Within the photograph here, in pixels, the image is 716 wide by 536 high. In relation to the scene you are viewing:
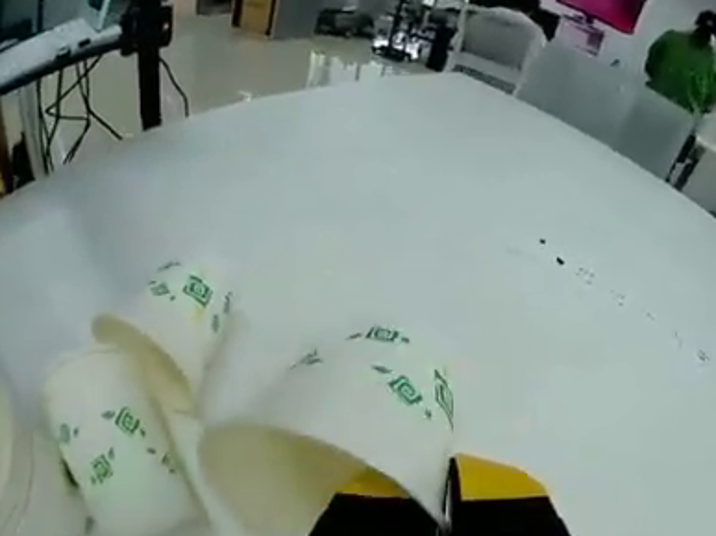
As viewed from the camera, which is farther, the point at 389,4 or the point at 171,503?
the point at 389,4

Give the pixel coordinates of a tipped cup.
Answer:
(115,440)

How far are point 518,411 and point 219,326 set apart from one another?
8.05 inches

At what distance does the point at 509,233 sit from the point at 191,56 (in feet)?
13.02

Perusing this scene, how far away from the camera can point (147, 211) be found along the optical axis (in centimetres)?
34.1

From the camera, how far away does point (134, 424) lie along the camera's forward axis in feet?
0.48

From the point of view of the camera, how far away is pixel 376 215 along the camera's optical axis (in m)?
0.38

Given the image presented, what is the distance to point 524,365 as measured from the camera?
0.27m

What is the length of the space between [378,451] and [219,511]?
0.509 ft

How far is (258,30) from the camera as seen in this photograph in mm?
3866

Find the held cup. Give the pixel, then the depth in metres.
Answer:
(343,431), 0.079 metres

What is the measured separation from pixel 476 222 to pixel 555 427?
0.24m

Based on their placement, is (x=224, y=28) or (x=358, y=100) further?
(x=224, y=28)

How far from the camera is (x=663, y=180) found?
2.256 feet

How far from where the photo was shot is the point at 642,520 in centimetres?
17.0

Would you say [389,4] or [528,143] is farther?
[389,4]

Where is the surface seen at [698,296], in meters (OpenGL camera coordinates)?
(0.450, -0.041, -0.371)

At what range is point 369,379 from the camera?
95mm

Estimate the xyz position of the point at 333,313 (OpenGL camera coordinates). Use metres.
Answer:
(-0.018, -0.033, -0.286)
